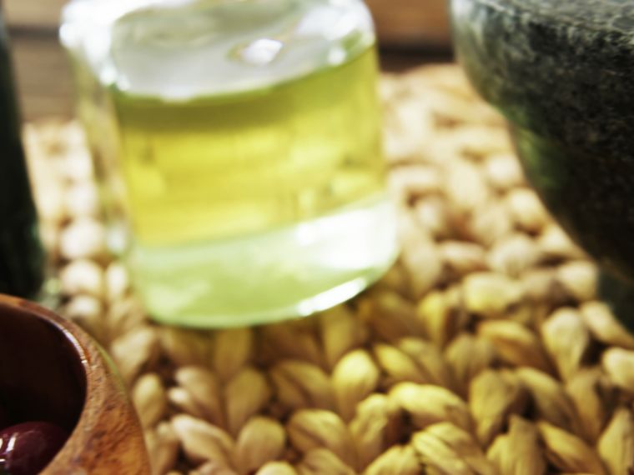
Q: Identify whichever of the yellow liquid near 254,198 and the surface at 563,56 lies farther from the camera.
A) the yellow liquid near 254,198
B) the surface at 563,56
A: A
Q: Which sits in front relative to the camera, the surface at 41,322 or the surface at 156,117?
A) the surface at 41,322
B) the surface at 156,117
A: A
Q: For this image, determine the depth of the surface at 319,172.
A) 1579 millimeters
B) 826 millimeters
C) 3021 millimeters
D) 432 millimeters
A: D
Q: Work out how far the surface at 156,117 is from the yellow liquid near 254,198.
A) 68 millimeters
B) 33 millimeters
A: B
